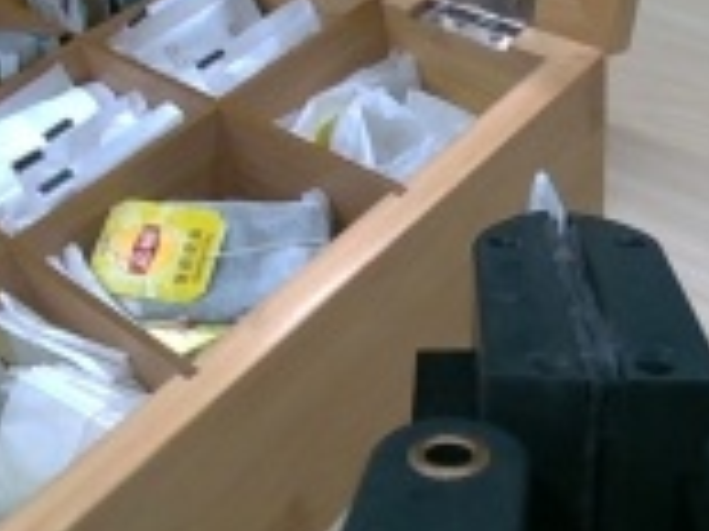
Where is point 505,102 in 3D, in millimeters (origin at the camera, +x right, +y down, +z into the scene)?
(42, -45, 270)

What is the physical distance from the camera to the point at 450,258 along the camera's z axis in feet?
0.860

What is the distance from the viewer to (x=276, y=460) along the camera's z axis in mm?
240

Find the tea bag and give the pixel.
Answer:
[546, 203]

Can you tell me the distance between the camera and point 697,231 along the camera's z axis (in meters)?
0.327

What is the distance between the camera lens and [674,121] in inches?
14.59

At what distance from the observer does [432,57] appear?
1.042 feet

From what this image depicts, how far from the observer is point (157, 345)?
8.90 inches

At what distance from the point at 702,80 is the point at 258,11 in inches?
6.97

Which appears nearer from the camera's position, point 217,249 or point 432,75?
point 217,249

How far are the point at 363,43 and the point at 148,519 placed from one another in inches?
6.70

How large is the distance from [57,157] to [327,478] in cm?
12.3

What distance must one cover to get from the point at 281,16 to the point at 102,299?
13.1cm

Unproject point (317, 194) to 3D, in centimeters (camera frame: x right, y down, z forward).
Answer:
(-0.9, -1.9, 27.2)

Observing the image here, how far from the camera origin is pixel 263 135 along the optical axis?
27.9cm

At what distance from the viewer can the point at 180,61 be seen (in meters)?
0.346

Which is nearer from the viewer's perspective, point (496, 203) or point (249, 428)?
point (249, 428)

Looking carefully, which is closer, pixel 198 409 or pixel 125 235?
pixel 198 409
